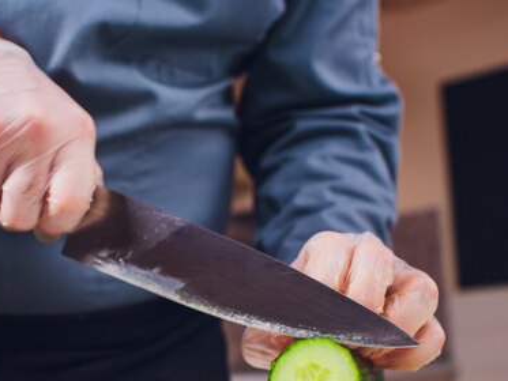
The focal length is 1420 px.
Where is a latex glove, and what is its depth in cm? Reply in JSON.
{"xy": [367, 289], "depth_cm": 78.4}
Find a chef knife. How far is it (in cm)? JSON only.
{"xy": [218, 275], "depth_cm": 77.7}
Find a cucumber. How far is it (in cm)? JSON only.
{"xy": [326, 378], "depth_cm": 74.6}
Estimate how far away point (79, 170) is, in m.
0.738
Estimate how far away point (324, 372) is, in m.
0.748
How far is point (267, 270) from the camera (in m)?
0.773
